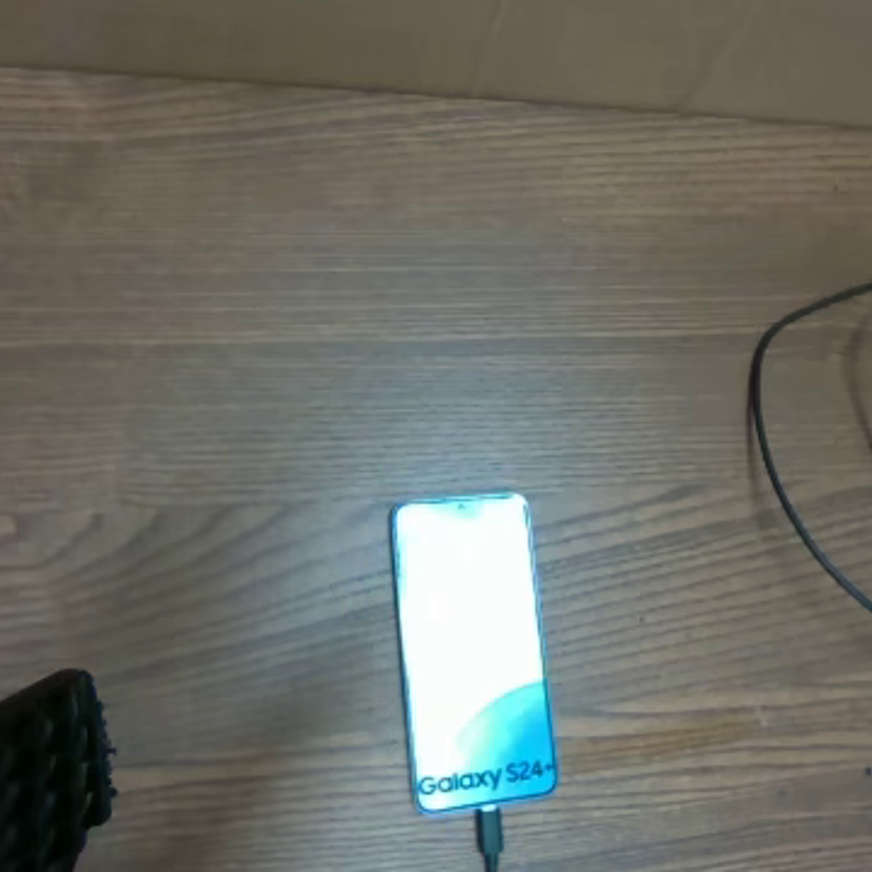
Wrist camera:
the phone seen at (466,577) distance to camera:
42.1 cm
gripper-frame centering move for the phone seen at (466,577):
left 1.1 cm, down 18.0 cm
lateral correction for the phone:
left 1.1 cm
